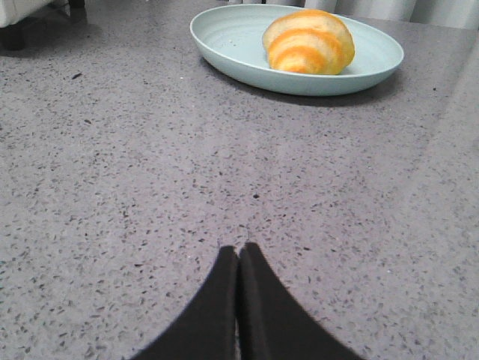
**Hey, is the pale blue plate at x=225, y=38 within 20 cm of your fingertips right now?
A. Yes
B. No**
B

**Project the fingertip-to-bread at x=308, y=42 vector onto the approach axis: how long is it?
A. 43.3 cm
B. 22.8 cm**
B

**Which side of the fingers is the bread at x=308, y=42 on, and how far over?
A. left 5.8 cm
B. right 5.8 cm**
B

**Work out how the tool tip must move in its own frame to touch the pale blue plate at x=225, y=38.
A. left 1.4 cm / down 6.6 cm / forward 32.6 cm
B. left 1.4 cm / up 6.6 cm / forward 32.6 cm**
B

